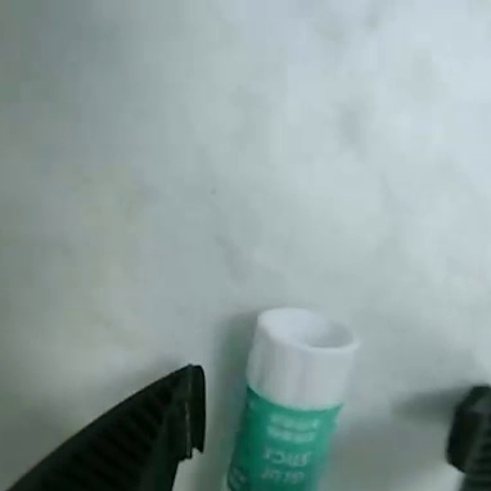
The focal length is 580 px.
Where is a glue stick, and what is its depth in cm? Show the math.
Position in the image: (285, 449)
Opposite edges: (231, 458), (318, 477)
Size in pixels = sqrt((318 - 231)^2 + (477 - 458)^2) = 89 px
Physical size ≈ 2.1 cm
Distance from the camera = focal length * physical size / size in pixels = 580 * 2.1 / 89 = 13.7 cm
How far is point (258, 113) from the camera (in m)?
0.120
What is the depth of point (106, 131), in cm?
12.4
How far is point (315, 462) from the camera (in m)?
0.134
